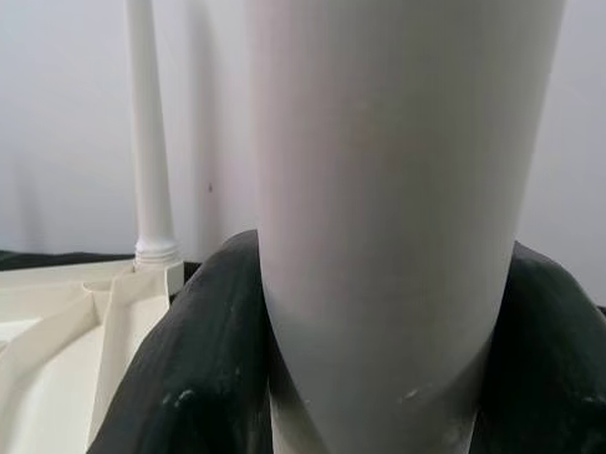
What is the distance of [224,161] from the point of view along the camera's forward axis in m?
0.625

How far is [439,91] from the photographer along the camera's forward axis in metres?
0.052

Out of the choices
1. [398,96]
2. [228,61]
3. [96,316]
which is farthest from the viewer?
[228,61]

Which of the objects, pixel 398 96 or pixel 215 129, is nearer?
pixel 398 96

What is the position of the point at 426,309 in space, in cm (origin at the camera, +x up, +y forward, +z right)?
(-1.0, 6.0, 1.5)

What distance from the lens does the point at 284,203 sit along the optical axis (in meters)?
0.060

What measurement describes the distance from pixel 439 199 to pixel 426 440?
0.036m

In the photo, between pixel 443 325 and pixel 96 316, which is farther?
pixel 96 316

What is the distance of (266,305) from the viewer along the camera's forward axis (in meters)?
0.070

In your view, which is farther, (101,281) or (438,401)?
(101,281)

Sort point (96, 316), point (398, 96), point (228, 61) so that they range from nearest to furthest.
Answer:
point (398, 96)
point (96, 316)
point (228, 61)

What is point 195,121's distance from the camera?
62.3 centimetres

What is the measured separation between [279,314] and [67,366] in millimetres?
346

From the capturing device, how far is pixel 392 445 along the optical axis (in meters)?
0.070

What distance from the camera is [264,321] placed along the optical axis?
0.230ft

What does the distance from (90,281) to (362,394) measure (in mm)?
522

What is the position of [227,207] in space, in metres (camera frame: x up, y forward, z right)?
(0.026, 0.643, -0.096)

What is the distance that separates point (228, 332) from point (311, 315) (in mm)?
10

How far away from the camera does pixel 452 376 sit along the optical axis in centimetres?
6.6

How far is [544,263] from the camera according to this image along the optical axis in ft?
0.229

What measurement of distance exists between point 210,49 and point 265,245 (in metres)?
0.563

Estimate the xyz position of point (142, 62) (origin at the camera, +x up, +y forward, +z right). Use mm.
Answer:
(164, 502, -160)

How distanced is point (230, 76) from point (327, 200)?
562 millimetres
